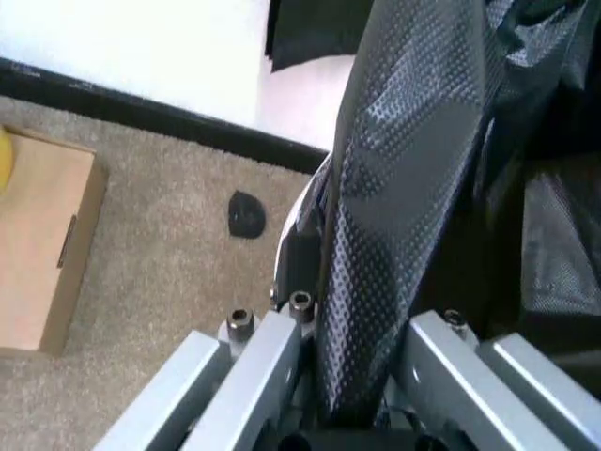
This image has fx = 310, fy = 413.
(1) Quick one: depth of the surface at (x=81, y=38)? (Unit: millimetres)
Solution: 363 mm
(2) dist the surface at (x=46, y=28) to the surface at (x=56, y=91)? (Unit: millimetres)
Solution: 82 mm
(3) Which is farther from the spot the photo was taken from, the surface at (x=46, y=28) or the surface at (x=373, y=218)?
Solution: The surface at (x=46, y=28)
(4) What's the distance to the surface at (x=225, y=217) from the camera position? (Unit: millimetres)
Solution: 474 mm
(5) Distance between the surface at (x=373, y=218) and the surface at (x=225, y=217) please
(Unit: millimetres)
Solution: 420 mm
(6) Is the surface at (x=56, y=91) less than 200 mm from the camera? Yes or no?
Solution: No
